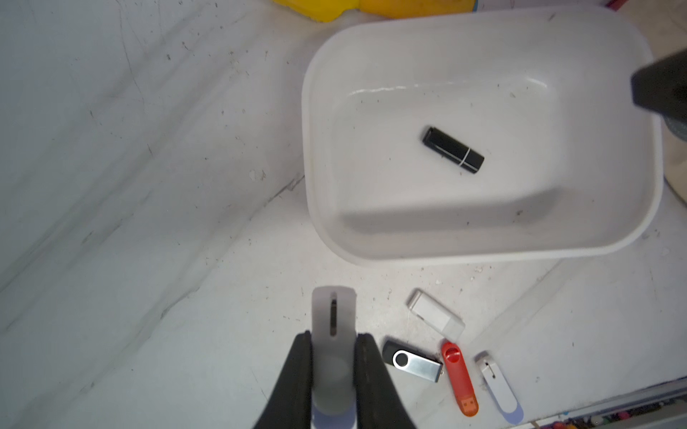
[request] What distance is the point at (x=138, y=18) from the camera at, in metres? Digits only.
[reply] 0.244
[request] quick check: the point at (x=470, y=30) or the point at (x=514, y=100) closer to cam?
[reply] point at (x=470, y=30)
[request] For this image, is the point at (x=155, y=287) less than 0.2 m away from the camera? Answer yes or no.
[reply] No
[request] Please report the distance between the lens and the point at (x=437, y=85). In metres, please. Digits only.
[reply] 0.230
